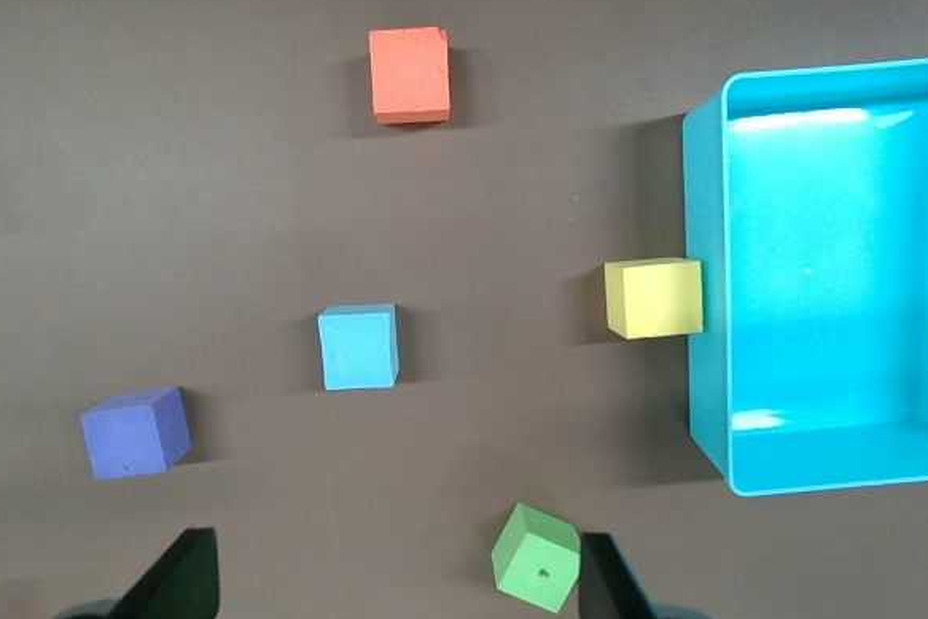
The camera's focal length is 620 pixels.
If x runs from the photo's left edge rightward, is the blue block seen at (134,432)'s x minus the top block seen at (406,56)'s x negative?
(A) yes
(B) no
A
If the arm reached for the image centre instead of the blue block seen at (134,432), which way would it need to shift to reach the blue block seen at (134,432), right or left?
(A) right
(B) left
B
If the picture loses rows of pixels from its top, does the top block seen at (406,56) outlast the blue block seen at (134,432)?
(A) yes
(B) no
B
